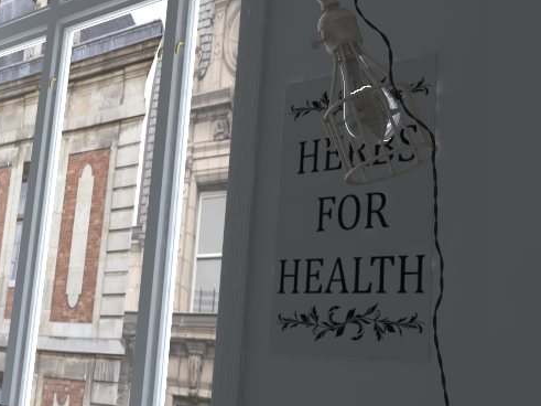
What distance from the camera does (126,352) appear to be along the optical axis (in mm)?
2444

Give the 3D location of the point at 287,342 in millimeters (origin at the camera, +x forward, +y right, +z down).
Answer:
(1609, 26, 225)

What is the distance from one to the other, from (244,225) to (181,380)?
70 cm

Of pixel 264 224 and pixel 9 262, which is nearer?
pixel 264 224

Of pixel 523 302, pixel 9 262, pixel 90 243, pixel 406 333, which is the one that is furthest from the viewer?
pixel 9 262

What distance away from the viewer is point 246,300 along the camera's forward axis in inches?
66.3

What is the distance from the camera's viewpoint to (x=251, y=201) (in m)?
1.71

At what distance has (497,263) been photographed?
1067 millimetres

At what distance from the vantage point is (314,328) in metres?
1.58

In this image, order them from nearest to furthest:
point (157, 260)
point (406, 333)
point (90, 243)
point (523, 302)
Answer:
1. point (523, 302)
2. point (406, 333)
3. point (157, 260)
4. point (90, 243)

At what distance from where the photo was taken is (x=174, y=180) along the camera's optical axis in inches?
94.7

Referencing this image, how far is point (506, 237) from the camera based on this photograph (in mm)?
1069

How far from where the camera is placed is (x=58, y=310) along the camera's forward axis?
267cm

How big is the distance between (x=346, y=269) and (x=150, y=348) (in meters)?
0.92

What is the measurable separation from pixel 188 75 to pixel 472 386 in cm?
132

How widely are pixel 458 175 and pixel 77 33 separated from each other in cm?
172

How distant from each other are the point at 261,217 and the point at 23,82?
1585 millimetres

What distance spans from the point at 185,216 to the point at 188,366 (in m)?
0.36

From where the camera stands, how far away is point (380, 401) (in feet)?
4.82

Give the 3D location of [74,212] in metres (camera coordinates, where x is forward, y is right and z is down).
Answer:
(2.71, -0.55, 0.03)

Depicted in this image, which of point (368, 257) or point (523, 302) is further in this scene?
point (368, 257)

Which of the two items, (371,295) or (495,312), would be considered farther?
(371,295)

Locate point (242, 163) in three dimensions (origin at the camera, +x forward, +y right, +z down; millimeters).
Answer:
(1749, -50, -70)
